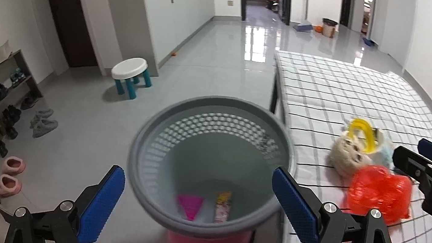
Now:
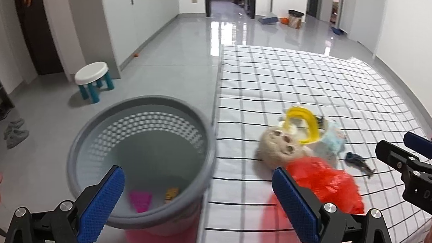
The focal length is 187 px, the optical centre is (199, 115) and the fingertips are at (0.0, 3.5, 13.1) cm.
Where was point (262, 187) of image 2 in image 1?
[335, 193]
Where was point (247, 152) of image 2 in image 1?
[319, 159]
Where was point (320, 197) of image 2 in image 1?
[383, 203]
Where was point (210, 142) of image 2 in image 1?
[290, 147]
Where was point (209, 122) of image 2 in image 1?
[286, 128]
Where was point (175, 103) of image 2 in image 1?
[247, 106]
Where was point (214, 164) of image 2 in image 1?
[296, 169]
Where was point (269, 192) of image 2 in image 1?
[340, 197]
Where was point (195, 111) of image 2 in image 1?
[269, 115]
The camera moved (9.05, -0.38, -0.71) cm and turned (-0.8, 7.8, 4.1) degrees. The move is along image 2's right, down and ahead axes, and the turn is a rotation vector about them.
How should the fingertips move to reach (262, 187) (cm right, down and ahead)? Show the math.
In image 1: (335, 193)
Lens distortion: too large to triangulate
Depth ≈ 24.3 cm
Right of the camera ≈ 9.1 cm
Down from the camera ≈ 10.4 cm
Offset = (right, down, depth) - fingertips = (9.1, 10.4, 24.3) - (0.0, 3.5, 13.1) = (9.1, 6.9, 11.2) cm
If I closed now, would that point be between the fingertips? no
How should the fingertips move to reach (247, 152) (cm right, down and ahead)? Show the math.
In image 1: (319, 159)
Lens distortion: too large to triangulate
Depth ≈ 29.2 cm
Right of the camera ≈ 7.8 cm
Down from the camera ≈ 6.0 cm
Offset = (right, down, depth) - fingertips = (7.8, 6.0, 29.2) - (0.0, 3.5, 13.1) = (7.8, 2.5, 16.1) cm
If I closed now, would that point be between the fingertips? no
